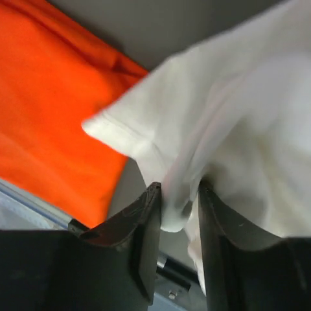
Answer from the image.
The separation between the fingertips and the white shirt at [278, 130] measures 6.4 cm.
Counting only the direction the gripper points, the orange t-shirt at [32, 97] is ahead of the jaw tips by 7.0 cm.
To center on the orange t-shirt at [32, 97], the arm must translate left.
